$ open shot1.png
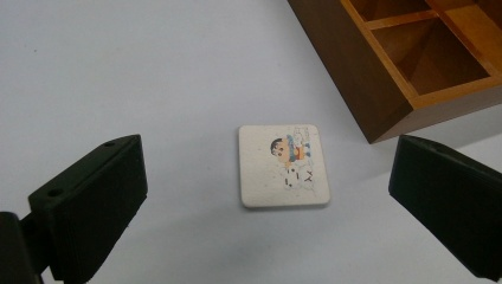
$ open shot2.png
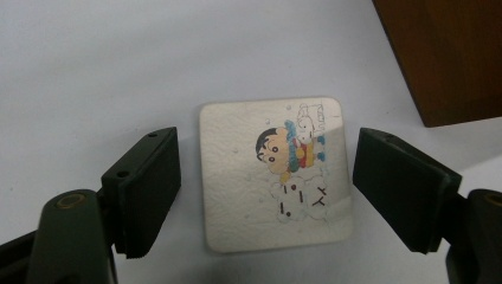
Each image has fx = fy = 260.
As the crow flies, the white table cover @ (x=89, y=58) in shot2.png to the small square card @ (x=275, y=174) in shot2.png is 3.5 in.
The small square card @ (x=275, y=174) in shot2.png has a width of 2.2 in.
